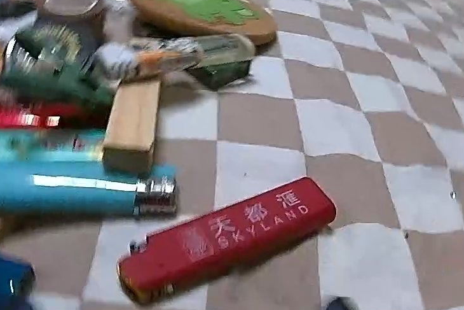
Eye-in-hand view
Copying the photo's arrangement of the light blue lighter at (63, 196) and the red SKYLAND lighter at (229, 240) onto a shelf, which side would the light blue lighter at (63, 196) occupy, right or left?
A. right
B. left
B.
If the red SKYLAND lighter at (229, 240) were mistakenly moved to exactly where the light blue lighter at (63, 196) is, would it shift to the right or left?
A. left
B. right
A.
